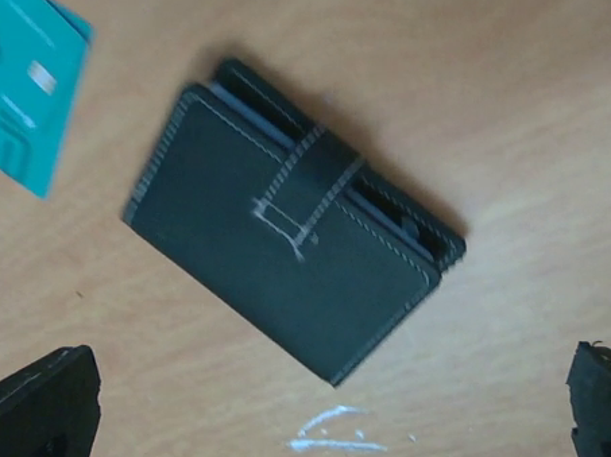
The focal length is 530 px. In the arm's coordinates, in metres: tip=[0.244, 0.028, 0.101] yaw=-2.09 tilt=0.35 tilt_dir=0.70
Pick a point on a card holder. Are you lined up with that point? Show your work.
Card holder: pixel (256, 200)
Where the gripper would land: (420, 205)
Gap right in the image ≈ -0.052 m
Gap up in the image ≈ 0.002 m
Image right, in the arm's axes = (cos(yaw), sin(yaw)) = (cos(-2.09), sin(-2.09)) = (-0.496, -0.868)
Image up, in the arm's axes = (-sin(yaw), cos(yaw)) = (0.868, -0.496)
Move = gap right × image right + gap up × image up = -0.052 × (-0.496, -0.868) + 0.002 × (0.868, -0.496) = (0.028, 0.044) m
Target = tip + move = (0.244, 0.028) + (0.028, 0.044) = (0.272, 0.072) m
Distance to move = √(0.028² + 0.044²) = 0.052 m
Lined up (within 0.02 m)? 0.052 ≥ 0.02, so no
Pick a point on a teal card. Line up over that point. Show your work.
Teal card: pixel (23, 78)
Where the gripper would land: (420, 205)
Gap right in the image ≈ -0.163 m
Gap up in the image ≈ 0.036 m
Image right, in the arm's axes = (cos(yaw), sin(yaw)) = (cos(-2.09), sin(-2.09)) = (-0.496, -0.868)
Image up, in the arm's axes = (-sin(yaw), cos(yaw)) = (0.868, -0.496)
Move = gap right × image right + gap up × image up = -0.163 × (-0.496, -0.868) + 0.036 × (0.868, -0.496) = (0.112, 0.124) m
Target = tip + move = (0.244, 0.028) + (0.112, 0.124) = (0.356, 0.152) m
Distance to move = √(0.112² + 0.124²) = 0.167 m
Lined up before moving (within 0.02 m)? 0.167 ≥ 0.02, so no
